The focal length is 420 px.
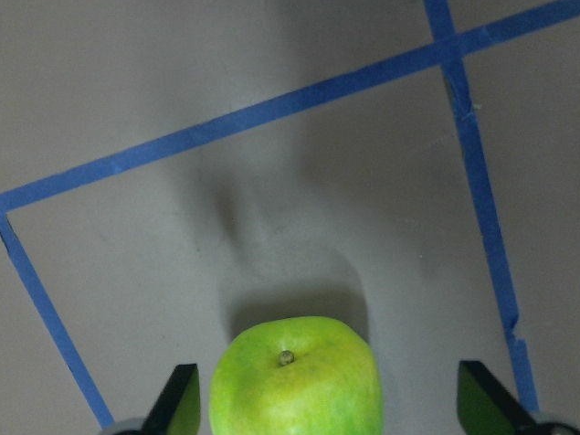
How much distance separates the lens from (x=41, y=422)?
0.253 m

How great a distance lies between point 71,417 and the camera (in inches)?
9.89

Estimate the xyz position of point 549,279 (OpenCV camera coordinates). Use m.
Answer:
(0.134, 0.032, 0.217)

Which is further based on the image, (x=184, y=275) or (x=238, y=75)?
(x=184, y=275)

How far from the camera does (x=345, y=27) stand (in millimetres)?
189

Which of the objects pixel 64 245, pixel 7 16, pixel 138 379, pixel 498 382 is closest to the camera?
pixel 498 382

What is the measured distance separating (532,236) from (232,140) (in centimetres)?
15.6

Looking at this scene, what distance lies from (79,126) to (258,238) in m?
0.102

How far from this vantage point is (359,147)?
202mm

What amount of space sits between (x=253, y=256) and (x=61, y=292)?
10.7 cm

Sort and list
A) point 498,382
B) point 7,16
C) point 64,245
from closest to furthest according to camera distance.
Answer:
1. point 498,382
2. point 7,16
3. point 64,245

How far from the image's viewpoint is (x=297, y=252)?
21.8 cm

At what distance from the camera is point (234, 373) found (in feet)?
0.596

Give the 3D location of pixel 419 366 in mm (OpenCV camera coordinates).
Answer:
(72, 83, 234)

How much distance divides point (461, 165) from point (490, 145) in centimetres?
1.6

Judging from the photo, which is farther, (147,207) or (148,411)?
(148,411)

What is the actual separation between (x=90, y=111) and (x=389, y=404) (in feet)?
0.728

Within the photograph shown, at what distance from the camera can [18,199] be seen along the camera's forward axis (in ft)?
0.706

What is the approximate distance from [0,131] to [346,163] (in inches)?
6.65

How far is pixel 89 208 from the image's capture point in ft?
0.707

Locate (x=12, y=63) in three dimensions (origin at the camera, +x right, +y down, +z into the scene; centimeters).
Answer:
(-13.0, -7.2, 19.8)

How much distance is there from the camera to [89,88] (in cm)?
20.0

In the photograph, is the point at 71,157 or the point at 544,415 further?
the point at 544,415
